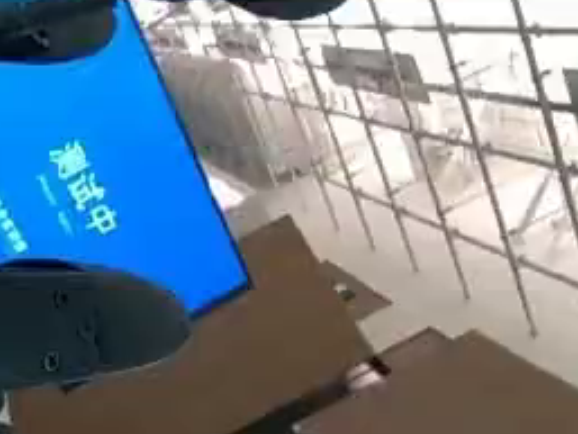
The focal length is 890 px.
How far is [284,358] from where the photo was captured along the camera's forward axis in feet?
10.92

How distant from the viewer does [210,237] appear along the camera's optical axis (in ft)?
4.21

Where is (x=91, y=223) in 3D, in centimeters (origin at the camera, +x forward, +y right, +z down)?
(118.6, -27.1, 0.9)

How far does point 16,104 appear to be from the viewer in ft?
3.62

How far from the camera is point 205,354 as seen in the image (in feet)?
10.79

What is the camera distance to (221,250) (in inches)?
51.10

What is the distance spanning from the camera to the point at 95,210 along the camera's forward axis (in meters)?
1.19

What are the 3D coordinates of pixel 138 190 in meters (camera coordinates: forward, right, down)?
(1.212, -0.210, -0.037)

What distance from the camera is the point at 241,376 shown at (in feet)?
10.66

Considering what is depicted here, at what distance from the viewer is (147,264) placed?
1242 millimetres

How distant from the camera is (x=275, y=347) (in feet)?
11.00
